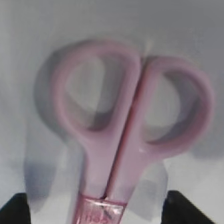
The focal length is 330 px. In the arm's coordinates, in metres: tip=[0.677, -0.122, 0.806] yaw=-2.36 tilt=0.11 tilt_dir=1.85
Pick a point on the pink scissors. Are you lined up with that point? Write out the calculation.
Pink scissors: at (120, 152)
Spot straight below the gripper: (94, 201)
Offset right in the picture: about 0.008 m
Offset up in the picture: about 0.023 m
Picture right, in the arm's axes = (cos(yaw), sin(yaw)) = (cos(-2.36), sin(-2.36)) = (-0.710, -0.704)
Picture up, in the arm's axes = (-sin(yaw), cos(yaw)) = (0.704, -0.710)
Move = offset right * picture right + offset up * picture up = 0.008 * (-0.710, -0.704) + 0.023 * (0.704, -0.710) = (0.011, -0.022) m
Goal = tip + move = (0.677, -0.122) + (0.011, -0.022) = (0.688, -0.144) m
Length of the move = sqrt(0.011^2 + (-0.022)^2) = 0.025 m
Lined up (within 0.02 m)? 0.025 >= 0.02, so no
